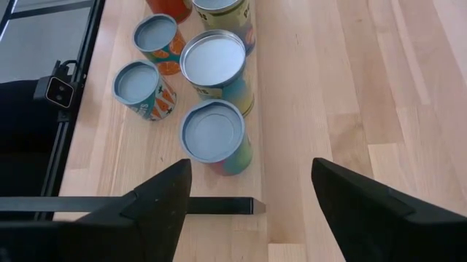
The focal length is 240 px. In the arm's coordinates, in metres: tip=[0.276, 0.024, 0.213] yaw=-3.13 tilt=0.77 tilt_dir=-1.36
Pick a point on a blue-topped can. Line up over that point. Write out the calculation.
Blue-topped can: pixel (214, 140)
Where the gripper would land: (274, 208)
Gap right in the picture ≈ -0.049 m
Gap up in the picture ≈ 0.055 m
Picture right, in the arm's axes = (cos(yaw), sin(yaw)) = (cos(-3.13), sin(-3.13)) = (-1.000, -0.012)
Picture up, in the arm's axes = (-sin(yaw), cos(yaw)) = (0.012, -1.000)
Move = gap right × picture right + gap up × picture up = -0.049 × (-1.000, -0.012) + 0.055 × (0.012, -1.000) = (0.050, -0.054) m
Target = tip + move = (0.276, 0.024) + (0.050, -0.054) = (0.326, -0.030) m
Distance to move = √(0.050² + (-0.054)²) = 0.074 m
Lined up already (within 0.02 m)? 0.074 ≥ 0.02, so no
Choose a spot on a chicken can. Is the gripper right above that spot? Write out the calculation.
Chicken can: pixel (213, 59)
Where the gripper would land: (274, 208)
Gap right in the picture ≈ -0.048 m
Gap up in the picture ≈ 0.136 m
Picture right, in the arm's axes = (cos(yaw), sin(yaw)) = (cos(-3.13), sin(-3.13)) = (-1.000, -0.012)
Picture up, in the arm's axes = (-sin(yaw), cos(yaw)) = (0.012, -1.000)
Move = gap right × picture right + gap up × picture up = -0.048 × (-1.000, -0.012) + 0.136 × (0.012, -1.000) = (0.050, -0.135) m
Target = tip + move = (0.276, 0.024) + (0.050, -0.135) = (0.326, -0.111) m
Distance to move = √(0.050² + (-0.135)²) = 0.144 m
Lined up (within 0.02 m)? 0.144 ≥ 0.02, so no
